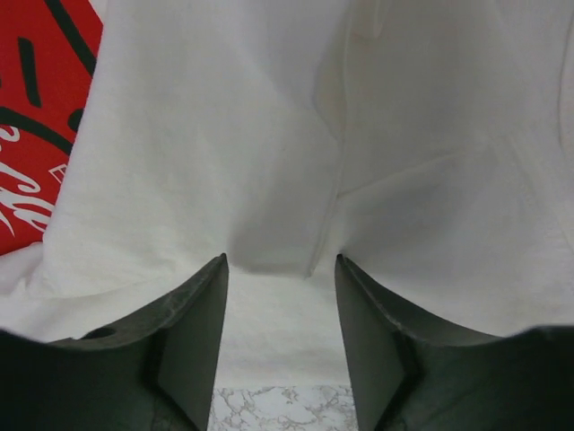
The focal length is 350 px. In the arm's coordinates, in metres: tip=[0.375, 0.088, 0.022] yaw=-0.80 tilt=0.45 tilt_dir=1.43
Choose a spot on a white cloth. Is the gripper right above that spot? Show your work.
White cloth: at (280, 135)
Where the gripper would land: (287, 251)
Offset right in the picture ≈ -0.003 m
Offset up in the picture ≈ 0.053 m
Picture right, in the arm's axes = (cos(yaw), sin(yaw)) = (cos(-0.80), sin(-0.80)) = (0.697, -0.717)
Picture up, in the arm's axes = (-sin(yaw), cos(yaw)) = (0.717, 0.697)
Move = offset right * picture right + offset up * picture up = -0.003 * (0.697, -0.717) + 0.053 * (0.717, 0.697) = (0.036, 0.039) m
Goal = tip + move = (0.375, 0.088) + (0.036, 0.039) = (0.411, 0.127) m
Distance to move = sqrt(0.036^2 + 0.039^2) = 0.053 m
Lined up (within 0.02 m)? 0.053 >= 0.02, so no
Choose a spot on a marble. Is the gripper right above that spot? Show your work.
Marble: at (316, 408)
Where the gripper would land: (287, 251)
Offset right in the picture ≈ 0.016 m
Offset up in the picture ≈ -0.121 m
Picture right, in the arm's axes = (cos(yaw), sin(yaw)) = (cos(-0.80), sin(-0.80)) = (0.697, -0.717)
Picture up, in the arm's axes = (-sin(yaw), cos(yaw)) = (0.717, 0.697)
Move = offset right * picture right + offset up * picture up = 0.016 * (0.697, -0.717) + (-0.121) * (0.717, 0.697) = (-0.076, -0.096) m
Goal = tip + move = (0.375, 0.088) + (-0.076, -0.096) = (0.299, -0.008) m
Distance to move = sqrt((-0.076)^2 + (-0.096)^2) = 0.122 m
Lined up (within 0.02 m)? 0.122 >= 0.02, so no
